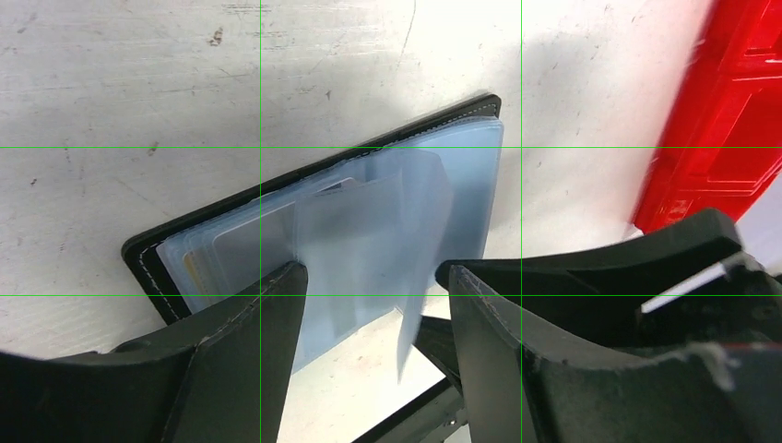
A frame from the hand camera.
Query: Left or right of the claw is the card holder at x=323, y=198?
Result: left
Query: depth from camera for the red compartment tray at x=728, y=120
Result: 32.3 cm
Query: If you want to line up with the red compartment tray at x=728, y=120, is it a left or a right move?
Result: right
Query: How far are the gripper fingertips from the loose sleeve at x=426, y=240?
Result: 5.0 cm
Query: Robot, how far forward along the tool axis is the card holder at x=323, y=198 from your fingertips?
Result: 1.8 cm
